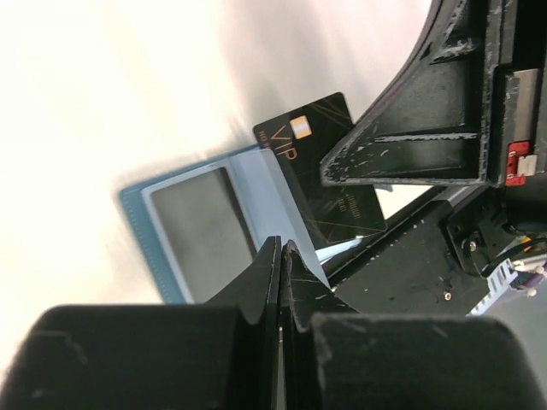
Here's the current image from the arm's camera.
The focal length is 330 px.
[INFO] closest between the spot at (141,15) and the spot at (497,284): spot at (141,15)
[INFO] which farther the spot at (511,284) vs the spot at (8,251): spot at (511,284)
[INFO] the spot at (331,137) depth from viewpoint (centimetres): 18.3
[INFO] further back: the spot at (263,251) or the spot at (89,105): spot at (89,105)
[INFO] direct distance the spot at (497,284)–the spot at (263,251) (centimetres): 34.0
